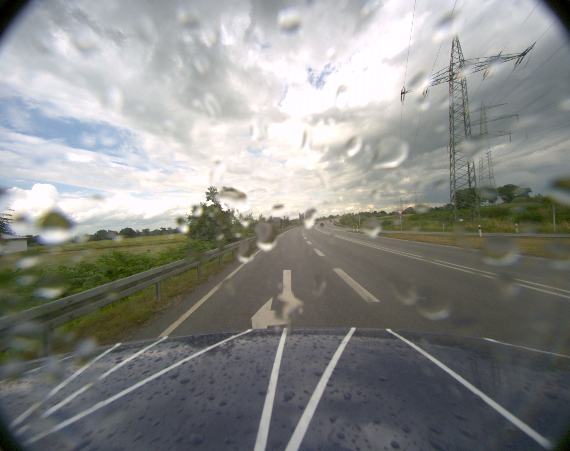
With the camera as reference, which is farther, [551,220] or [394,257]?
[551,220]

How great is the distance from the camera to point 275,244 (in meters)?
17.3

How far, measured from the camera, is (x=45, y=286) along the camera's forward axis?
20.9 ft

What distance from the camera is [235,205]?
67253 mm

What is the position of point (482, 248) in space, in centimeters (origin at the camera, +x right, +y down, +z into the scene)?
(1174, 125, 1197)

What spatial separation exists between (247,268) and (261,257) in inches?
107

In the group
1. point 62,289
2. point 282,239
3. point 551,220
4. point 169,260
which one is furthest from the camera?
point 551,220

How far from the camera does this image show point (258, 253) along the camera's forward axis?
12.3 m

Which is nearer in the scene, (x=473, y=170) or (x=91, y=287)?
(x=91, y=287)

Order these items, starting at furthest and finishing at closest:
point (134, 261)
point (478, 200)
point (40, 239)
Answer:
point (40, 239) → point (478, 200) → point (134, 261)

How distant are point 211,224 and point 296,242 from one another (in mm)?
8388

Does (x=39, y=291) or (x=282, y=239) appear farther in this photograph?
(x=282, y=239)

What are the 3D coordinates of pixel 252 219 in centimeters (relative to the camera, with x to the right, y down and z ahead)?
(-679, -165, 4002)

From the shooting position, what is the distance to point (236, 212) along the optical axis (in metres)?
68.8

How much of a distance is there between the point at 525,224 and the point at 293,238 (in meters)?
29.7

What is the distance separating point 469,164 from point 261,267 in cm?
4204

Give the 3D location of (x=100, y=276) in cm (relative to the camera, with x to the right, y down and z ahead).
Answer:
(-646, 169, 697)

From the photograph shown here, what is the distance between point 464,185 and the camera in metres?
31.7

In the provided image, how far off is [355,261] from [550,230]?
2785 centimetres

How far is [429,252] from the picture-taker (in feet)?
35.5

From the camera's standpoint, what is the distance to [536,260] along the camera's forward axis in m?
7.90

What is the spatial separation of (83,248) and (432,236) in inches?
4130

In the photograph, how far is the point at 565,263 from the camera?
24.0ft
